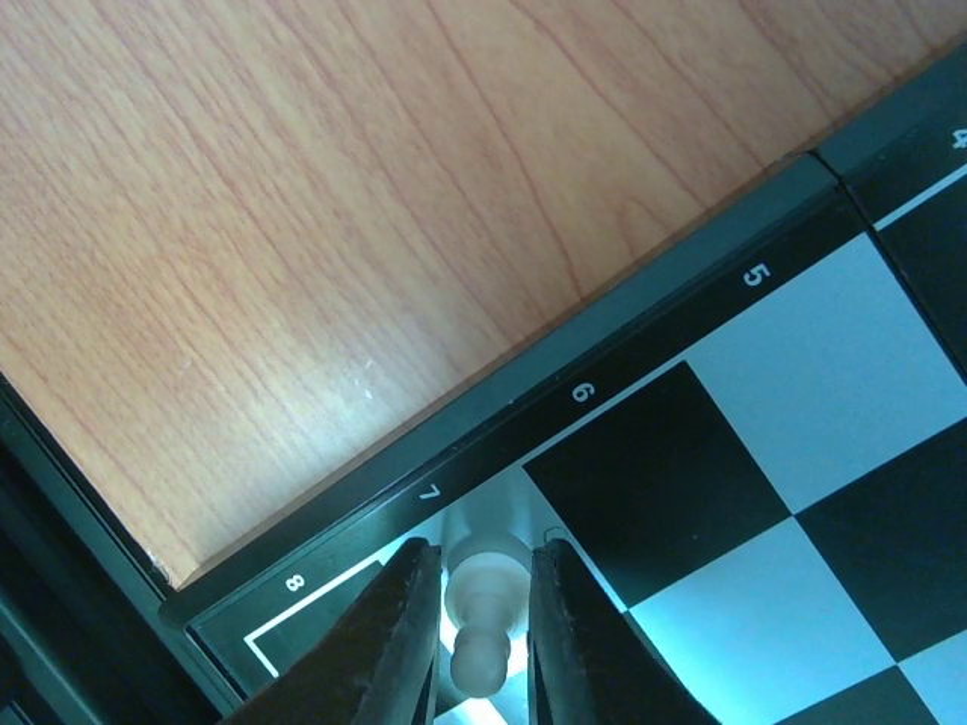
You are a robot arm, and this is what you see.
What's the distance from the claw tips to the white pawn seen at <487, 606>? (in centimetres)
Approximately 0.6 cm.
